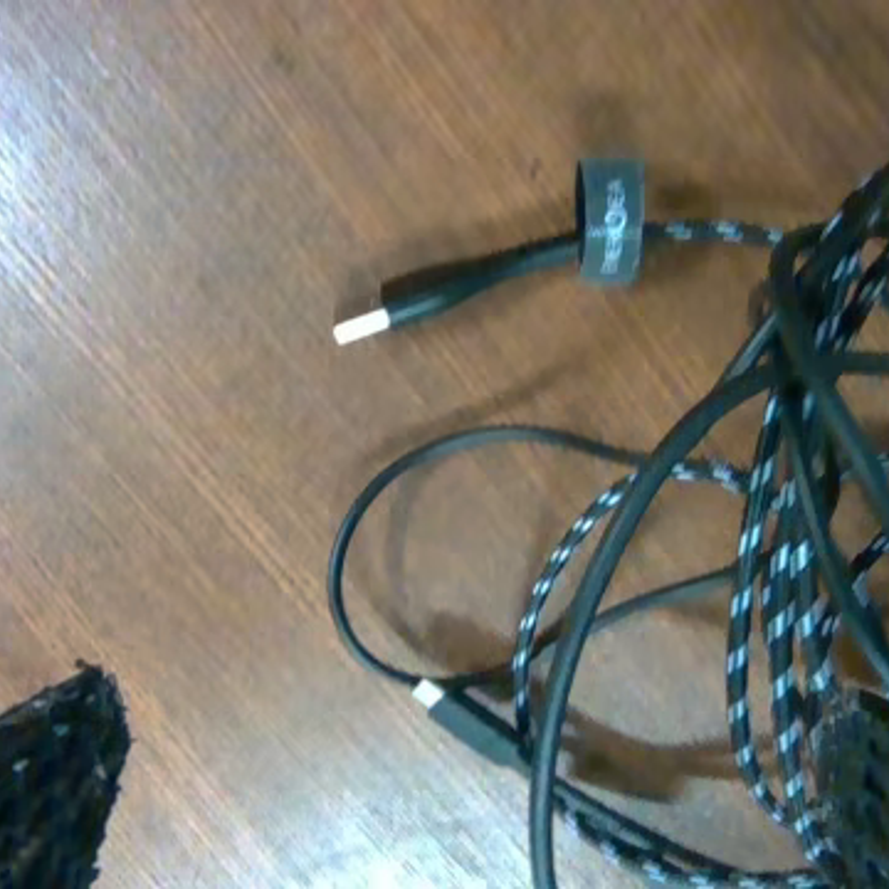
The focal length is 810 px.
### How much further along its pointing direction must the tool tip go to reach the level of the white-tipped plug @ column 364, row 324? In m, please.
0.12 metres forward.

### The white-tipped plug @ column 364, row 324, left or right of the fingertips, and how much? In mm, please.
For the white-tipped plug @ column 364, row 324: 30 millimetres to the left.

